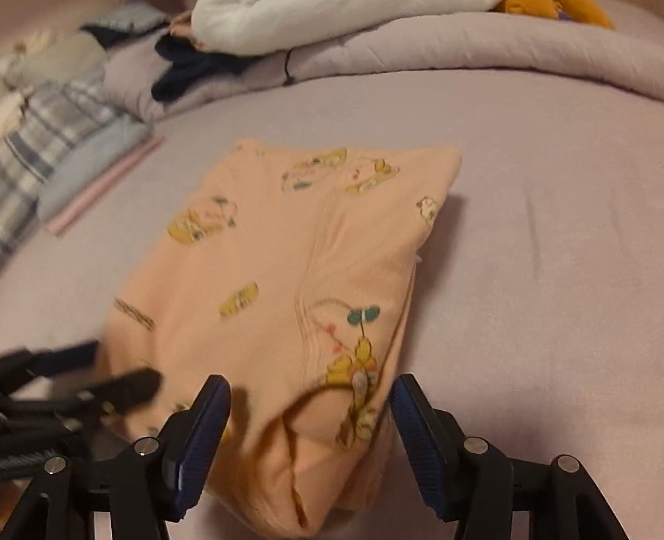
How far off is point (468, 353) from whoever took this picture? approx. 12.8 centimetres
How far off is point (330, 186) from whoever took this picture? approx. 17.4 centimetres
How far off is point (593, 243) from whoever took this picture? approx. 14.6 centimetres
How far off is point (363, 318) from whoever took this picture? approx. 10.9 centimetres
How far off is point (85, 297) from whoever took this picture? approx. 25.1 centimetres
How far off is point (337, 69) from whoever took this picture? approx. 45.8 centimetres
